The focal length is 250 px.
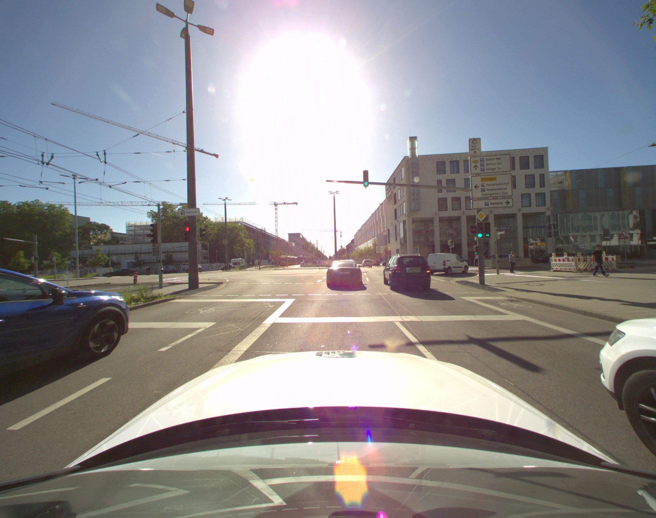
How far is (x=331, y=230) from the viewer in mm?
48701

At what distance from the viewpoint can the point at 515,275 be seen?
16.2m

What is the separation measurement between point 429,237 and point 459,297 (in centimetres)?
4408

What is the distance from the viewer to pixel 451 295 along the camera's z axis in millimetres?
9831

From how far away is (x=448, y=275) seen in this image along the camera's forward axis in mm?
19601

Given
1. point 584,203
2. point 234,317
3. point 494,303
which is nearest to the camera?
point 234,317

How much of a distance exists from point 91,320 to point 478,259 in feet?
105

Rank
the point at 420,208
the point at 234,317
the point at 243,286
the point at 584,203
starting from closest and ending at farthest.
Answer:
1. the point at 234,317
2. the point at 243,286
3. the point at 420,208
4. the point at 584,203

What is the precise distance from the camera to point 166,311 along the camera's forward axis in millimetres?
7515

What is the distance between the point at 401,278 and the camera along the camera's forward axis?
10.9 m

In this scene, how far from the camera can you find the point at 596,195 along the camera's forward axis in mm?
47989

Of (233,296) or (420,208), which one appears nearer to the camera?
(233,296)

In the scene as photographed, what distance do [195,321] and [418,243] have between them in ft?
162

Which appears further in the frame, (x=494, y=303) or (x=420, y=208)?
(x=420, y=208)

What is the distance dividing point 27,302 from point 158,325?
3051 millimetres

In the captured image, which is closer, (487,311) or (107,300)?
(107,300)

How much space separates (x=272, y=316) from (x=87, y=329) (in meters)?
3.58

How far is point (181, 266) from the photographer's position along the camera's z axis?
2704 inches

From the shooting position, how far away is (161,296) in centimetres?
978

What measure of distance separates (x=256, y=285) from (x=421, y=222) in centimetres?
4328

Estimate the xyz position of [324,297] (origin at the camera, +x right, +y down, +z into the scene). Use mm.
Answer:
(-331, 1555, 9647)

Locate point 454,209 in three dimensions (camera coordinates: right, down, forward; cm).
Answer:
(2323, -915, 4682)

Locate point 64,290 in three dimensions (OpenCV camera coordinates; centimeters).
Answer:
(-377, 46, 345)
